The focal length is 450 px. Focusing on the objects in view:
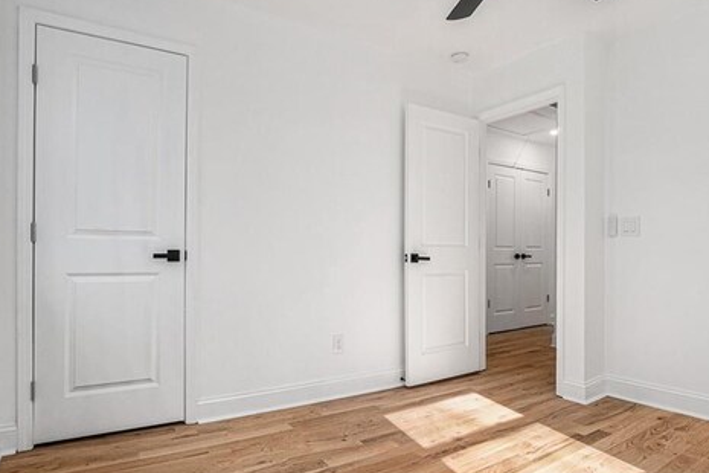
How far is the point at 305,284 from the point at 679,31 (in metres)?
2.83

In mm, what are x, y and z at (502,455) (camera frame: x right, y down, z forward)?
(710, 1047, 2044)

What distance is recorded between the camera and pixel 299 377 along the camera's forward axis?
2872mm

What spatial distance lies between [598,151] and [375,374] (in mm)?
2191

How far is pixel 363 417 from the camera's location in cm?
262

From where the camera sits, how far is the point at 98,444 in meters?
2.30

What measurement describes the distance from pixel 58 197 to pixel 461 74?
9.57 ft

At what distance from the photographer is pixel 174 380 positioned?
2.55 meters

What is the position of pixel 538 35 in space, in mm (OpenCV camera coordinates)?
(1267, -1367, 3011)

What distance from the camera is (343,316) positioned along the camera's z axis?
10.0 ft

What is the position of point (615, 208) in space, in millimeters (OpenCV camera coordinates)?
(1809, -195, 2962)

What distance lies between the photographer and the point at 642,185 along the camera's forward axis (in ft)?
9.26

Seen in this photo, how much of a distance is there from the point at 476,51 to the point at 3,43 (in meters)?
2.79

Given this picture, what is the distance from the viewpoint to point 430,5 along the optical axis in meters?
2.69

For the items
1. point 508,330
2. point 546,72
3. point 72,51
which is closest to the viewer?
point 72,51

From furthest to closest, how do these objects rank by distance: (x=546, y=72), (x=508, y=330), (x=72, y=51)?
(x=508, y=330) > (x=546, y=72) > (x=72, y=51)

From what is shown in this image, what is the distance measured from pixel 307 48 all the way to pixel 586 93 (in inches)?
73.4

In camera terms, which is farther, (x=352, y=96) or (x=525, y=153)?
(x=525, y=153)

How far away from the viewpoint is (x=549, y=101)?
312cm

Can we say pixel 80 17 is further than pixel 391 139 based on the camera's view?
No

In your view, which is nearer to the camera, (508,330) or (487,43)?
(487,43)

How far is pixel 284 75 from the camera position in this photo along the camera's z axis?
9.56ft

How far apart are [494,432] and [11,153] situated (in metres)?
2.80
